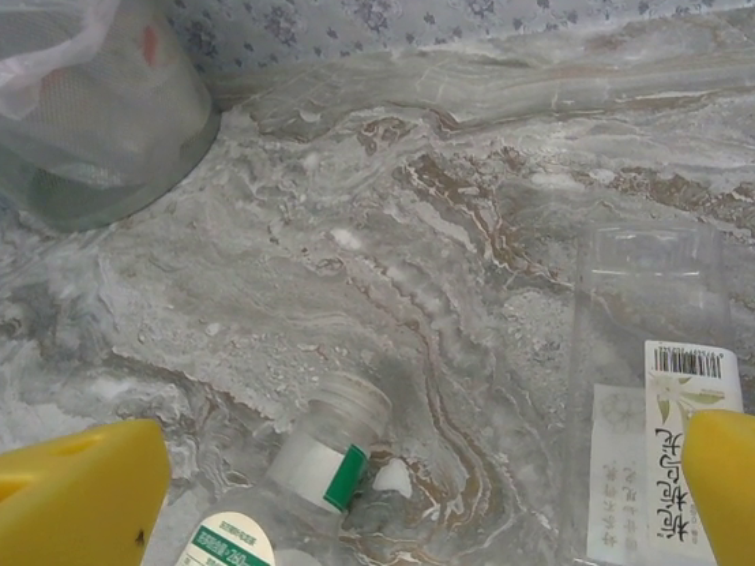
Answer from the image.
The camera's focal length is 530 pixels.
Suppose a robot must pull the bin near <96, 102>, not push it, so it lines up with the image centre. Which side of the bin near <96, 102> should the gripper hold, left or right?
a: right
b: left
a
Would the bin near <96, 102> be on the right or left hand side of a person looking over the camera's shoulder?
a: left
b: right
a
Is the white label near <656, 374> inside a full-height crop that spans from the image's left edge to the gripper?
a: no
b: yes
a
